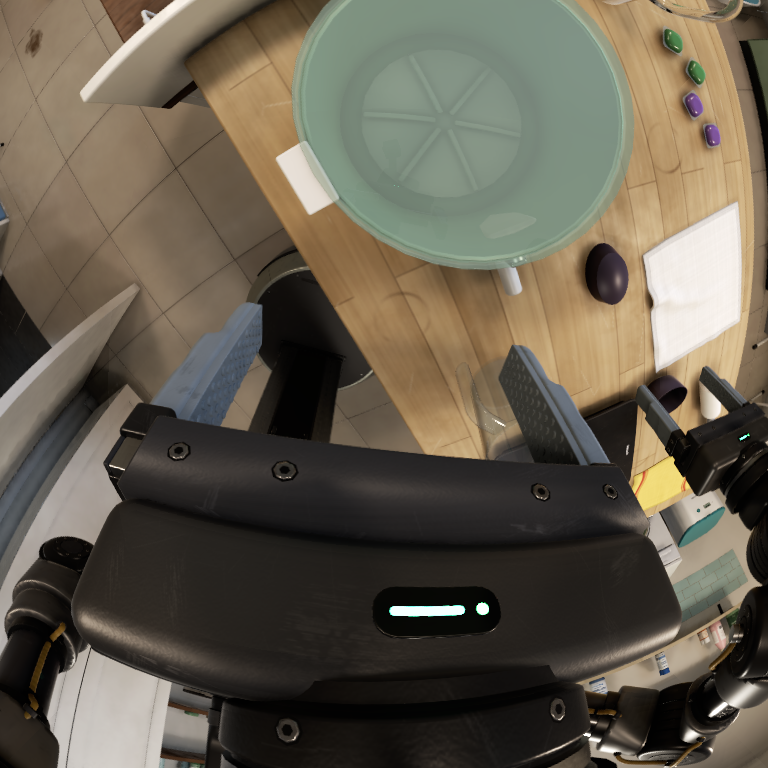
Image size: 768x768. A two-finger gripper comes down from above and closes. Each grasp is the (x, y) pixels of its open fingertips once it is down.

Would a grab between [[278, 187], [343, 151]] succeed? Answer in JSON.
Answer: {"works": true}

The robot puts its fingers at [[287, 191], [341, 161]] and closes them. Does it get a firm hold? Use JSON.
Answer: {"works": true}

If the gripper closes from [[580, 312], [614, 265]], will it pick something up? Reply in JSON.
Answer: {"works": false, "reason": "finger_hits_object"}

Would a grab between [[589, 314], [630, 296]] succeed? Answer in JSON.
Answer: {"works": false, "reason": "slips"}

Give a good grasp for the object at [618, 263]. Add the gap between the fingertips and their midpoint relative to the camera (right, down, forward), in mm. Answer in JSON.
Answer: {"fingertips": [[580, 275], [626, 260]], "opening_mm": 81, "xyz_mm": [304, -161, 400]}

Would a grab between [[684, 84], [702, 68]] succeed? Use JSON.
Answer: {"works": true}

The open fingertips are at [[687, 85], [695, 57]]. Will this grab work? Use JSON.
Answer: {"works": true}

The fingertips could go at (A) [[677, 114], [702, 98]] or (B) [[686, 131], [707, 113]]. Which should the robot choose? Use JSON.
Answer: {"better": "A", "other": "slips"}

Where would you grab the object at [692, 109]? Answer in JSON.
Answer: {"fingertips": [[674, 105], [704, 101]]}

